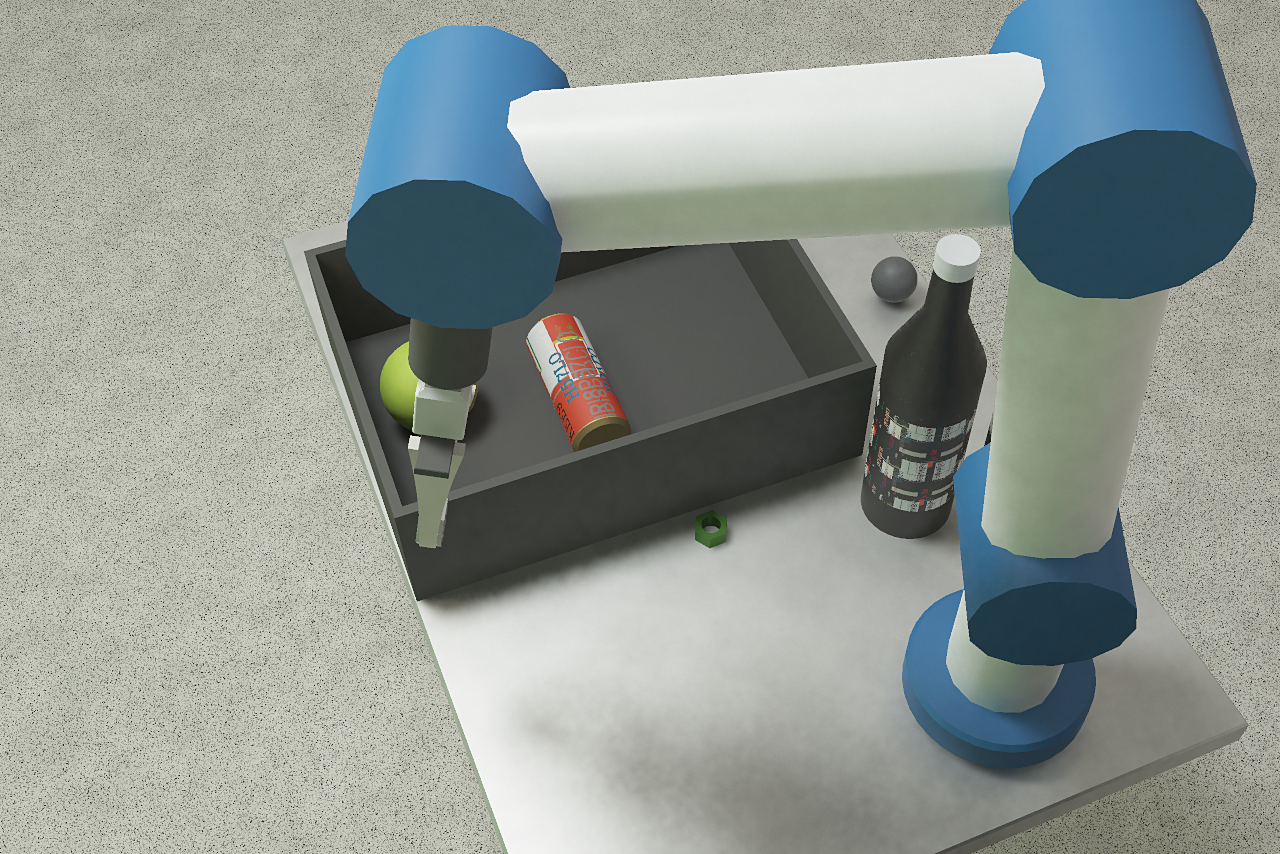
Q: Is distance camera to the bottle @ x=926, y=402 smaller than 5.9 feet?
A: Yes
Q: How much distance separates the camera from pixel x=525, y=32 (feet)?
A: Around 8.9 feet
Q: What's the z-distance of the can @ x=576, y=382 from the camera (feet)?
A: Around 4.2 feet
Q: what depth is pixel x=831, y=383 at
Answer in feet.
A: Around 3.9 feet
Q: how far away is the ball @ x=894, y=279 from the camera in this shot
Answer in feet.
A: Around 4.5 feet
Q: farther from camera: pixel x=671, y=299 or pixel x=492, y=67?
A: Pixel x=671, y=299
